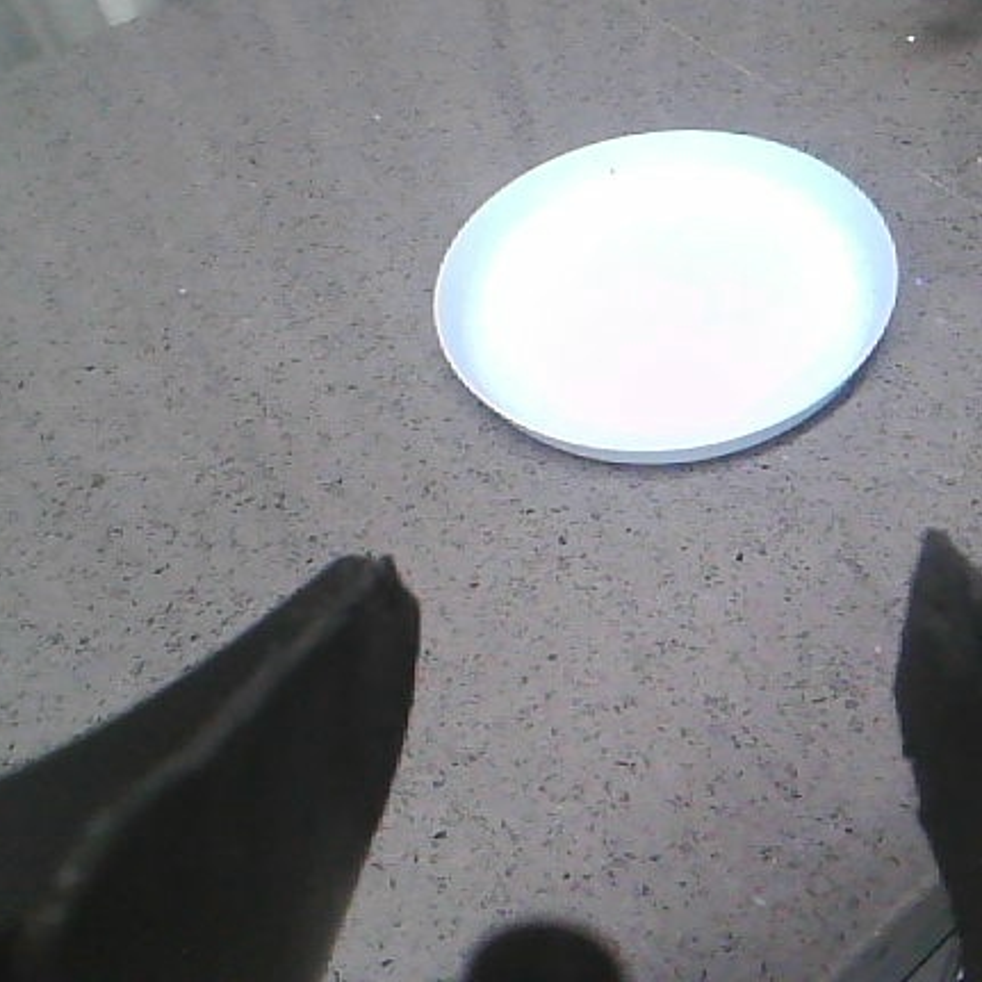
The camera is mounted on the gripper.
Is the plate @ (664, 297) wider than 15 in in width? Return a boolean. False
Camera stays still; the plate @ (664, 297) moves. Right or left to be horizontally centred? Left
